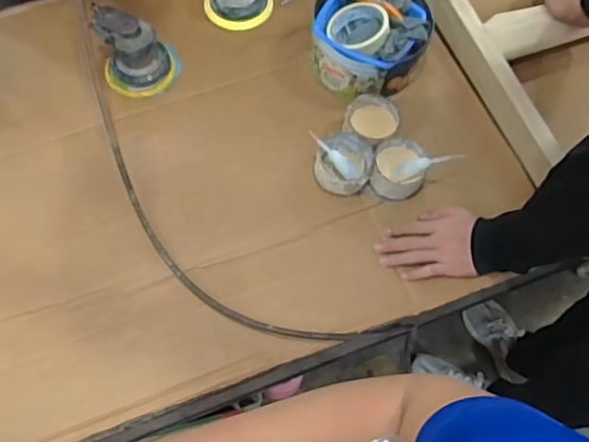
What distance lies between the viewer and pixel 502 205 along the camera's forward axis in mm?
875

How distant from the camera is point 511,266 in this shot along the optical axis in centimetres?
76.1

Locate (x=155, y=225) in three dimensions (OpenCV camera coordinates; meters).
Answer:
(-0.207, 0.010, 0.823)

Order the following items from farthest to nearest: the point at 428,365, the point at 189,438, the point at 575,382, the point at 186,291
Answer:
1. the point at 428,365
2. the point at 575,382
3. the point at 186,291
4. the point at 189,438

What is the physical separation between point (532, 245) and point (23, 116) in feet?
2.585

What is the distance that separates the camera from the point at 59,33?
35.34 inches

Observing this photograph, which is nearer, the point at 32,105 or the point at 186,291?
the point at 186,291

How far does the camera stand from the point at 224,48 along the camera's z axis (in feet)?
3.340

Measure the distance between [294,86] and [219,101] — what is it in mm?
125

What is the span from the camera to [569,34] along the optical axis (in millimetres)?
983

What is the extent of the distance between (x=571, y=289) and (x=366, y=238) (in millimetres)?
988

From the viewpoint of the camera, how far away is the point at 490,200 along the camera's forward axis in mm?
888

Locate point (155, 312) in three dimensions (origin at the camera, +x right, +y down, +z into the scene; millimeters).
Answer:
(-197, 131, 775)

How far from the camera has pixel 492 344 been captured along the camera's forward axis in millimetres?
1454

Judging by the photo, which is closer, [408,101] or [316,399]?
[316,399]

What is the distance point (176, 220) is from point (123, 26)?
30.9cm

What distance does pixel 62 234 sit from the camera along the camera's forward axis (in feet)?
2.698

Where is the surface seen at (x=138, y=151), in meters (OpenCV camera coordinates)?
(-0.244, -0.104, 0.871)

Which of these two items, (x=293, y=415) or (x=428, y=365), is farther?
(x=428, y=365)

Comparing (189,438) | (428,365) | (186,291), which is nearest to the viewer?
(189,438)

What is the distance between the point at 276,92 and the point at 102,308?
0.445 metres

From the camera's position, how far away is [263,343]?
0.775 m

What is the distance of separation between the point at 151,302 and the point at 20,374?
7.94 inches
